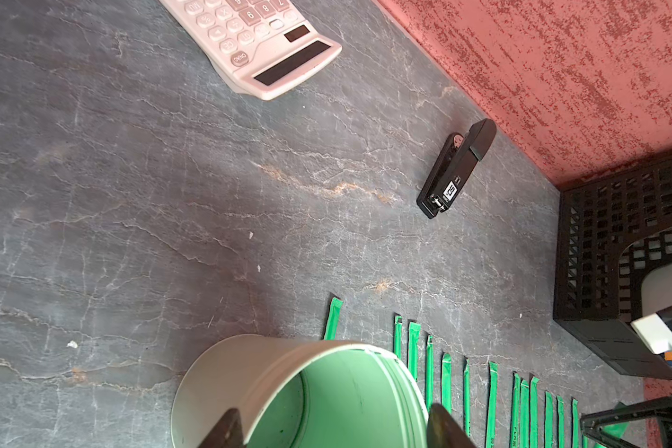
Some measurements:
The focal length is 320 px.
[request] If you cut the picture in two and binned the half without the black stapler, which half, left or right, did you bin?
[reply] left
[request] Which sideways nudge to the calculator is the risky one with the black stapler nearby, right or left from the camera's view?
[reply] right
